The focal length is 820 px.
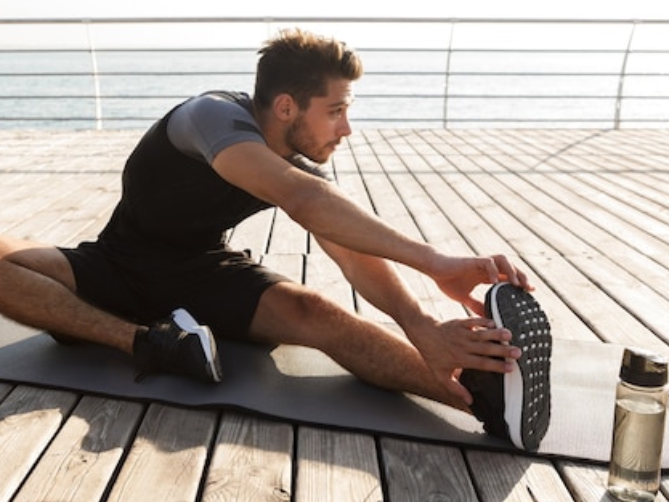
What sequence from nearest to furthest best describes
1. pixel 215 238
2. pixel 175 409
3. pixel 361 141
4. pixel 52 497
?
1. pixel 52 497
2. pixel 175 409
3. pixel 215 238
4. pixel 361 141

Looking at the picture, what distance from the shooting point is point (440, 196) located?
14.2ft

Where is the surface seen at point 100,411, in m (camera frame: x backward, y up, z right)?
(-1.71, -0.34, -0.49)

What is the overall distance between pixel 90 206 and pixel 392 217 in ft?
4.83

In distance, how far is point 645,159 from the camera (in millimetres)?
5704

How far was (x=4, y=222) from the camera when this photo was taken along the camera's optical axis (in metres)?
3.62

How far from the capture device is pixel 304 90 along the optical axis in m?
1.88

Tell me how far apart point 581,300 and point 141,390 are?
1.45 metres

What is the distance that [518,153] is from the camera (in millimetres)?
6013

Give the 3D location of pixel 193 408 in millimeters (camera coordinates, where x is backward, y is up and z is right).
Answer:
(-1729, -331, -298)

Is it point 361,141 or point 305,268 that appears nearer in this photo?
point 305,268

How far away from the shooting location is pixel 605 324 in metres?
2.38

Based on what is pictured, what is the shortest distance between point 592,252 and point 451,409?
5.49ft

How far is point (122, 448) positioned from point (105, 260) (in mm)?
661

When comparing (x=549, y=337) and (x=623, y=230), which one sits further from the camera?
(x=623, y=230)

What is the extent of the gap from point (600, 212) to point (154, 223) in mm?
2610

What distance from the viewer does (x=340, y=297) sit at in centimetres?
257

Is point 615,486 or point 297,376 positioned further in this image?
point 297,376

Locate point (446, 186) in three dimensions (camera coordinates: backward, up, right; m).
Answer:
(-4.61, 0.36, 0.63)

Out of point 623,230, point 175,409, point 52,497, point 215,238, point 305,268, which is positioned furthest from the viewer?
point 623,230

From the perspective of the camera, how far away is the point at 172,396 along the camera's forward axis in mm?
1763

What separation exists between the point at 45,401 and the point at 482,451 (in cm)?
92

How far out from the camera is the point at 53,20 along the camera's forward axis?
693 centimetres
